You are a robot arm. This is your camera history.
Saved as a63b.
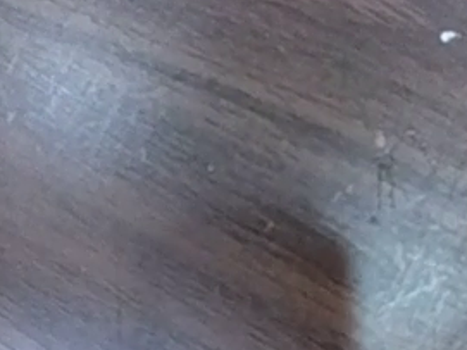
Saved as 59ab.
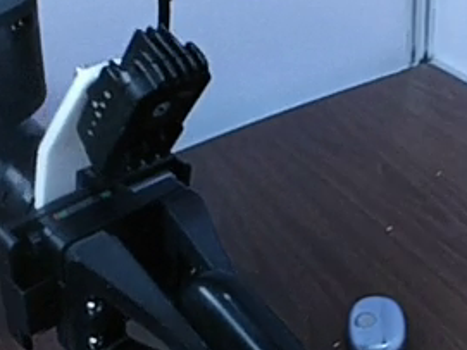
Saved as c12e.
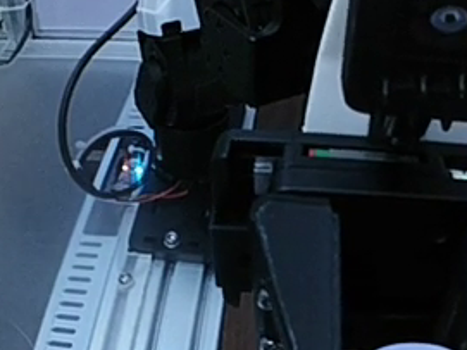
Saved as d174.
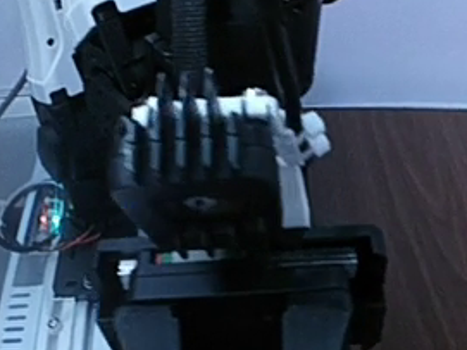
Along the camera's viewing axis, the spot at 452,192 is 55.2 centimetres out.
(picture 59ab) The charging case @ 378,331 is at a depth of 43.5 centimetres.
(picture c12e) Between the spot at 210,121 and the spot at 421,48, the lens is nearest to the spot at 421,48.
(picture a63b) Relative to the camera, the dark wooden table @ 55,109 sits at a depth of 11.0 centimetres.
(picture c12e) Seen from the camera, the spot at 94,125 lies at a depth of 55.7 centimetres.
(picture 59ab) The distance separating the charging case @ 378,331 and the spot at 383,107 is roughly 40.3 centimetres.
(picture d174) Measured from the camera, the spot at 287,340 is 16.5 centimetres away.
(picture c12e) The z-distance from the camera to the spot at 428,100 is 11.5 centimetres.
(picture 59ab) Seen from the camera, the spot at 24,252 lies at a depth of 22.1 centimetres.
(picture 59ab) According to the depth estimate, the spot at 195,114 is 81.5 centimetres from the camera.
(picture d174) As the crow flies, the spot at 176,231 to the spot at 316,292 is 5.3 centimetres.
